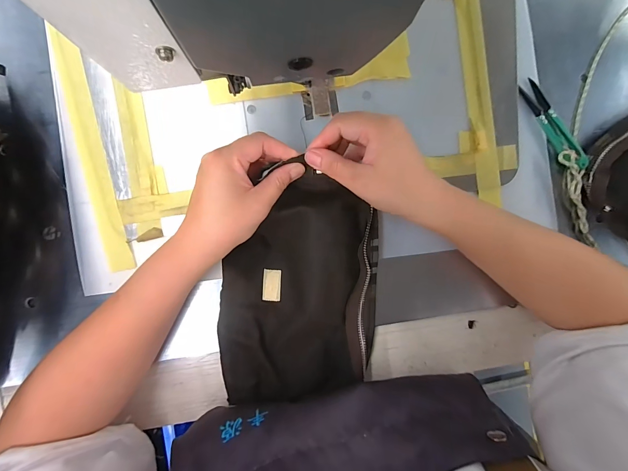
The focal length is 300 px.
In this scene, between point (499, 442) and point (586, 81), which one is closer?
point (499, 442)

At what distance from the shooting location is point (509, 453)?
20.5 centimetres

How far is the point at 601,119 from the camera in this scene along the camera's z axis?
31.9cm

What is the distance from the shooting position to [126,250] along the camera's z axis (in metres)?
0.293

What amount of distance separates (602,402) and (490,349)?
0.386ft

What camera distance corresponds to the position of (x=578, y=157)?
30.8cm

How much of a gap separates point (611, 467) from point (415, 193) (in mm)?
213

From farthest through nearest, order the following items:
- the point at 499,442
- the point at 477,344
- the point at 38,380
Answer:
the point at 477,344, the point at 38,380, the point at 499,442

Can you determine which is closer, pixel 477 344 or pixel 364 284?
pixel 364 284

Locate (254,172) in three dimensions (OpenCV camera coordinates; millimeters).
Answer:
(-53, -56, 270)

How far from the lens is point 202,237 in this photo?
239 millimetres

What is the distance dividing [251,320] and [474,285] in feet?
0.869

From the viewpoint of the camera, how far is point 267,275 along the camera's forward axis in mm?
301

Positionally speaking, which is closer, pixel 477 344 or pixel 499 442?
pixel 499 442

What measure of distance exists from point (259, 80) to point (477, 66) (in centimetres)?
25.1

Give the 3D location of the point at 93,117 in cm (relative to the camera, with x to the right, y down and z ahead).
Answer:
(-21.1, -11.3, 28.9)

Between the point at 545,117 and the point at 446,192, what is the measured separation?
6.92 inches

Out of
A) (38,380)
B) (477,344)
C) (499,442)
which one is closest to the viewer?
(499,442)

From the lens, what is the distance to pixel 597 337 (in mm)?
252

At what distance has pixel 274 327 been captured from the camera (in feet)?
0.978

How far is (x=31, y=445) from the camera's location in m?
0.228

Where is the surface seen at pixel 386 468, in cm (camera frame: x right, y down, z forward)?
(5.2, 16.8, 21.8)

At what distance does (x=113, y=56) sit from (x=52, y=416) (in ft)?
0.863
